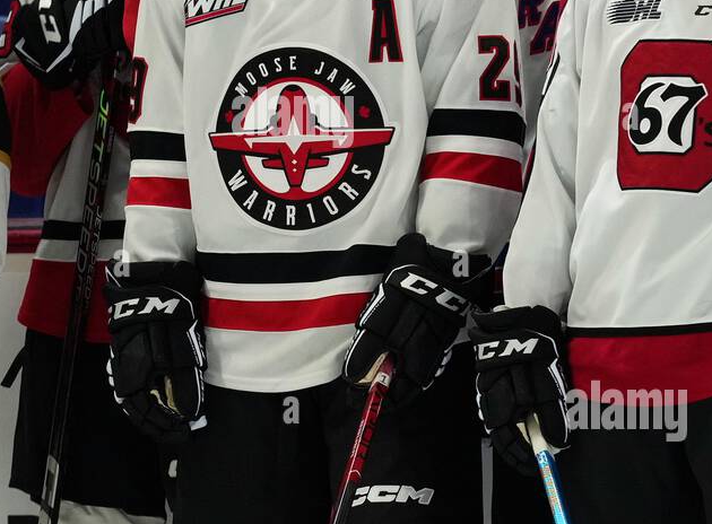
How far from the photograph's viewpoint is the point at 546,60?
3.00 meters

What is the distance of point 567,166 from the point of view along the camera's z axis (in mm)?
2681

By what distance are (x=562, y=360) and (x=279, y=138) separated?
490mm

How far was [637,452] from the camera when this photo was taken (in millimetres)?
2545

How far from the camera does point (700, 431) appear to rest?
8.30 feet

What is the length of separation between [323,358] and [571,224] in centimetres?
38

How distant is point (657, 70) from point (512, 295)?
36 cm

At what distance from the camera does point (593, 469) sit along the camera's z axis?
101 inches

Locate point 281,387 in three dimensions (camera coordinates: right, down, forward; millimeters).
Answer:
(-102, 173, 2689)

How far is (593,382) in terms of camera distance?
8.51ft

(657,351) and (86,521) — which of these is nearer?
(657,351)

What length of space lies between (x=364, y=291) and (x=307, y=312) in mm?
83

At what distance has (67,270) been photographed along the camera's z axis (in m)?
3.10

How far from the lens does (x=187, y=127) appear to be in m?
2.75

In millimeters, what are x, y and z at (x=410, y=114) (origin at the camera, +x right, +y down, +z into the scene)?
(75, -202, 2677)

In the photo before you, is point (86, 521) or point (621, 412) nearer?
point (621, 412)

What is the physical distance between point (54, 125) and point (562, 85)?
0.89 meters

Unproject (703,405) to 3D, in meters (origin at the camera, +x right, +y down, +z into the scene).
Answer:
(0.44, 0.18, 2.53)

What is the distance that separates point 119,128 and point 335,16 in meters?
0.53

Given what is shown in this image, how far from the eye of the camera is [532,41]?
3.01m
